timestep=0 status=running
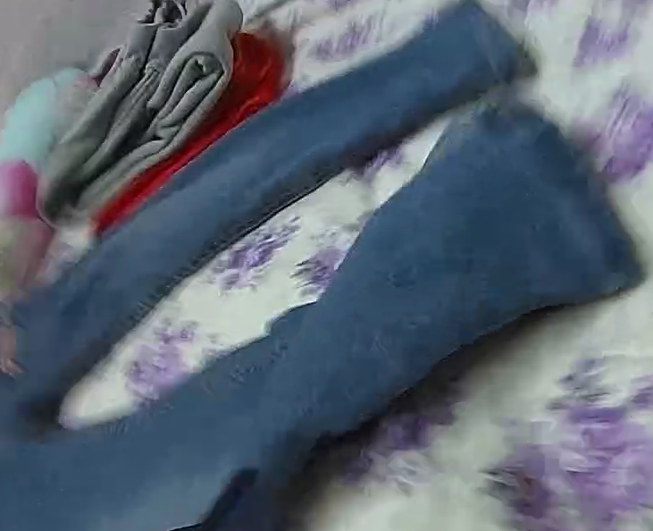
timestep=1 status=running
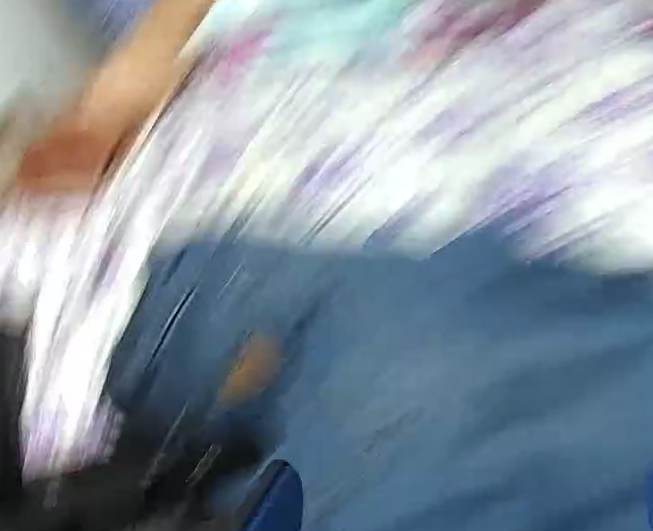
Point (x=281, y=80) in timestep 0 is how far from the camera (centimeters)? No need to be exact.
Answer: 48 centimeters
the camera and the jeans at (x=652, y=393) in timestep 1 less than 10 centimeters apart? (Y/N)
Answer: N
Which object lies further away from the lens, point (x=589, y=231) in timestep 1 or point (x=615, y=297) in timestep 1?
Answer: Point (x=589, y=231) in timestep 1
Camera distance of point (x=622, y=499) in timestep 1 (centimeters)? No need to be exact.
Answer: 16 centimeters
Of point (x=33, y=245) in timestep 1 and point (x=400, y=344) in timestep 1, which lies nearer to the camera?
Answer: Point (x=400, y=344) in timestep 1
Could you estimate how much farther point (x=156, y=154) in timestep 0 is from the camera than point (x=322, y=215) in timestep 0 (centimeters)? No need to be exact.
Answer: 15 centimeters
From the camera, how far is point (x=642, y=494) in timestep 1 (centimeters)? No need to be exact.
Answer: 15 centimeters
